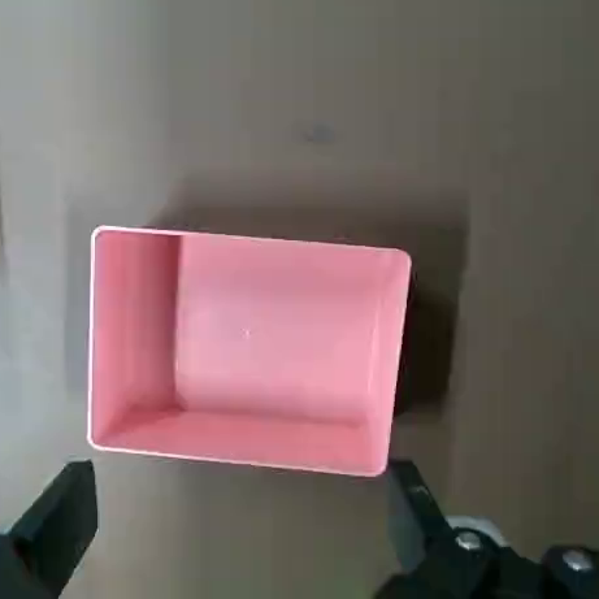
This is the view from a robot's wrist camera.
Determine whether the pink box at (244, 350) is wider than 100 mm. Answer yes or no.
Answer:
yes
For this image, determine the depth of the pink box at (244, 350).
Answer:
61.5 cm.
